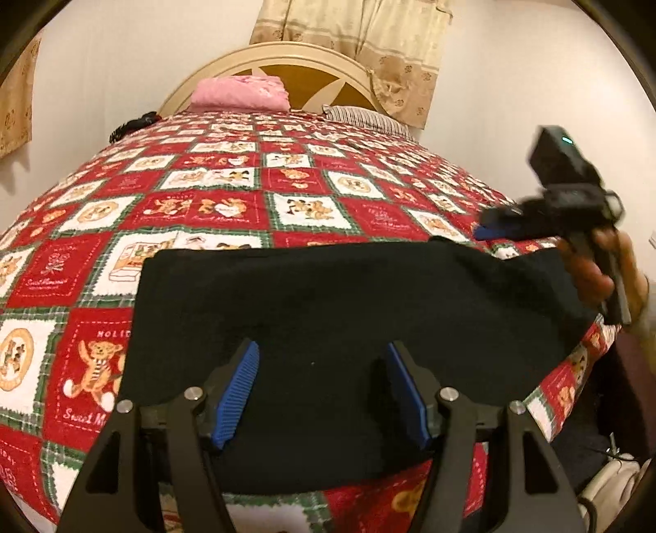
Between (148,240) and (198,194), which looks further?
(198,194)

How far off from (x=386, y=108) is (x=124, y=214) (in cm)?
181.5

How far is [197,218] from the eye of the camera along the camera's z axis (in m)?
0.20

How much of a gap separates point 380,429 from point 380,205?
0.879 feet

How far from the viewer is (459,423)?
5.4 cm

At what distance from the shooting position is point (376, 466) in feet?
0.27

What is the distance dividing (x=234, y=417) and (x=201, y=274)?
84 millimetres

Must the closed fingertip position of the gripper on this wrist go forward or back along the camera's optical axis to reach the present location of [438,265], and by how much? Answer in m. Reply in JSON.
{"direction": "forward", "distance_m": 0.048}

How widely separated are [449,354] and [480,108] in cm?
233.2

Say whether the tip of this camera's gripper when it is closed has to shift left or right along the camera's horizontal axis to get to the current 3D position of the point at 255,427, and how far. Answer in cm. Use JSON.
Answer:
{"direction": "left", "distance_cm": 2.6}

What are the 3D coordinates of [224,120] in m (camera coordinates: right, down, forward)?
(-0.345, -0.569, 0.721)

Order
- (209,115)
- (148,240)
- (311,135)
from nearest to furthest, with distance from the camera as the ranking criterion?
1. (148,240)
2. (311,135)
3. (209,115)

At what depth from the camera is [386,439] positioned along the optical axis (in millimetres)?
91

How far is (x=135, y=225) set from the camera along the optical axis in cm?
17.6

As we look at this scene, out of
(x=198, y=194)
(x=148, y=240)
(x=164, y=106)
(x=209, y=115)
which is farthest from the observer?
(x=164, y=106)

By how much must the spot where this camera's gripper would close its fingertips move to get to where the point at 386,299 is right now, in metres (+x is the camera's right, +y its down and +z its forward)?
(0.040, -0.023, 0.017)

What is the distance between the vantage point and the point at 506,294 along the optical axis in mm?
171

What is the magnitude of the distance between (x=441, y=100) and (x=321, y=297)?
2167 millimetres

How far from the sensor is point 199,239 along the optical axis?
17.8 centimetres

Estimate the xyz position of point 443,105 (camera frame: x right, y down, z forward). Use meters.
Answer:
(0.991, -1.403, 1.476)

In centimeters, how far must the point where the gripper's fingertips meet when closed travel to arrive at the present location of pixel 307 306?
2.2

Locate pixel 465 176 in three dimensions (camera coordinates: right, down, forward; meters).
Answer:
(0.545, -0.389, 0.775)

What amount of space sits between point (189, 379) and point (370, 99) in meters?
1.86

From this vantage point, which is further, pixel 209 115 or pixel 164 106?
pixel 164 106

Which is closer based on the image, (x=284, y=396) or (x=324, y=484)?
(x=324, y=484)

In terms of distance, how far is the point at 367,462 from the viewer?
0.08m

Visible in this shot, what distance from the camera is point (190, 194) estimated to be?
0.768ft
